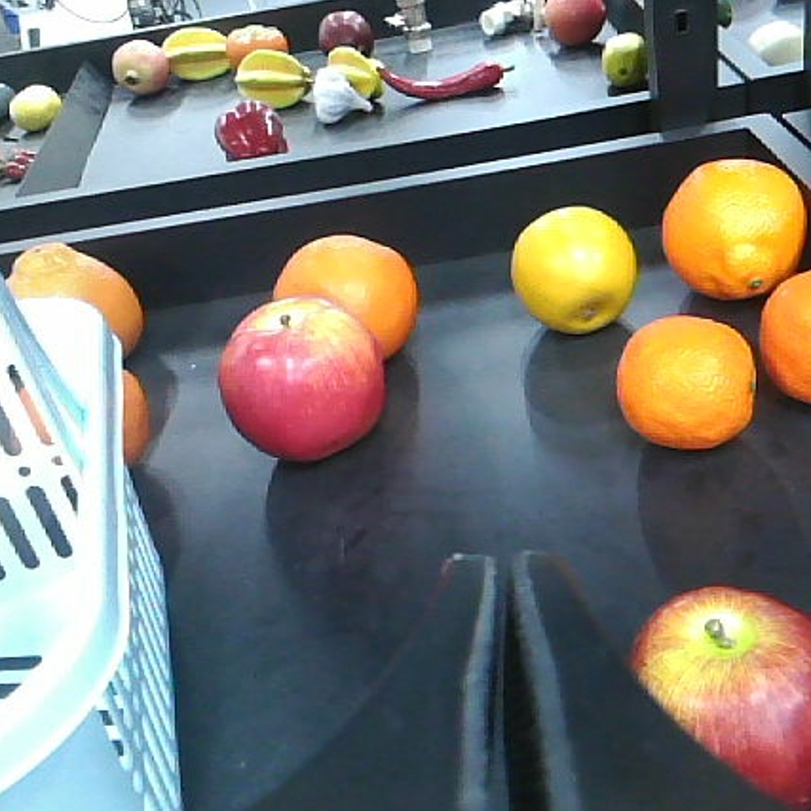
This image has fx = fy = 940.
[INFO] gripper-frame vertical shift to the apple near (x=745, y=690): down 12.7 centimeters
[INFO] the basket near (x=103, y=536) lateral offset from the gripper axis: left 11.8 centimeters
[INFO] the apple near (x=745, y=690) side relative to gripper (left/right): right
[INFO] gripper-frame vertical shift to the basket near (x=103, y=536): down 7.4 centimeters
